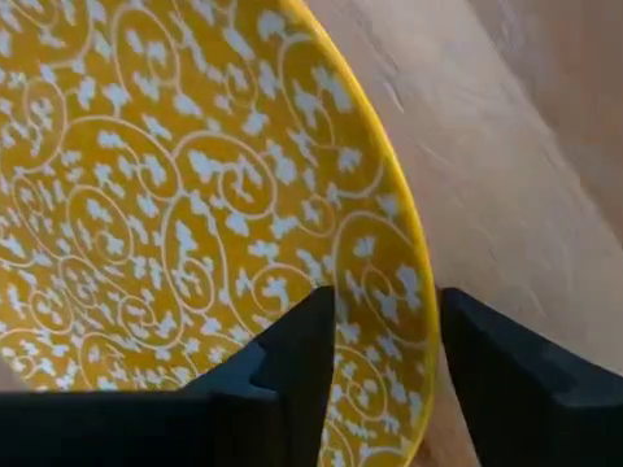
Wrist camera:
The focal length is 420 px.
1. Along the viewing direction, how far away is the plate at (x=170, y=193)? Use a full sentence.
Relative to the camera, the plate at (x=170, y=193) sits at a depth of 125 millimetres.
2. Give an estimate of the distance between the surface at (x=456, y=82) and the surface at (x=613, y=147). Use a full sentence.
The segment joining the surface at (x=456, y=82) and the surface at (x=613, y=147) has a length of 32 millimetres.
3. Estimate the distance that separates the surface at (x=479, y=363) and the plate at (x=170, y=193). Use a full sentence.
A string stretched from the surface at (x=479, y=363) to the plate at (x=170, y=193) would measure 94 millimetres.
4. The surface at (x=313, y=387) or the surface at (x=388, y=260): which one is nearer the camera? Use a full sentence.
The surface at (x=313, y=387) and the surface at (x=388, y=260) differ in depth, and the closer of them is the surface at (x=313, y=387).
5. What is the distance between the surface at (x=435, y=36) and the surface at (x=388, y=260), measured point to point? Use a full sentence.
The 3D distance between the surface at (x=435, y=36) and the surface at (x=388, y=260) comes to 48 millimetres.
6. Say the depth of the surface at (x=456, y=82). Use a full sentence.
Seen from the camera, the surface at (x=456, y=82) lies at a depth of 82 millimetres.
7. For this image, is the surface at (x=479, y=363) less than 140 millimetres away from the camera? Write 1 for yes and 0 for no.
1
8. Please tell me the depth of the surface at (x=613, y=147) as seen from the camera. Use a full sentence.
Along the camera's viewing axis, the surface at (x=613, y=147) is 72 millimetres out.
